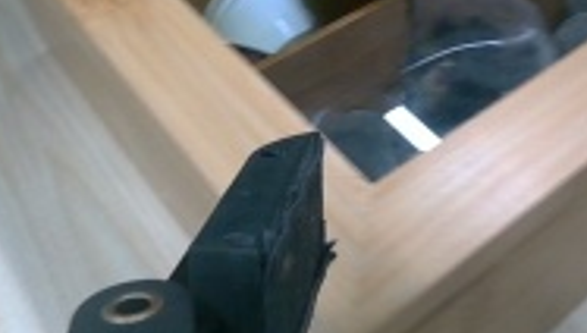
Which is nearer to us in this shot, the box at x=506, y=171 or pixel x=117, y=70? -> The box at x=506, y=171.
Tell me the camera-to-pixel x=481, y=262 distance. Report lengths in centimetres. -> 12.7 centimeters.
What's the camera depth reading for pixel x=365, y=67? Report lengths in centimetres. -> 19.6 centimeters.
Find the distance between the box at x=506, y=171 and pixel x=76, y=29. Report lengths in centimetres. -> 11.8 centimeters.
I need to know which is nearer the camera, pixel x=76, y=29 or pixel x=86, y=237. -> Pixel x=76, y=29.
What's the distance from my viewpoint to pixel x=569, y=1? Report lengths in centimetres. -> 22.3 centimeters.
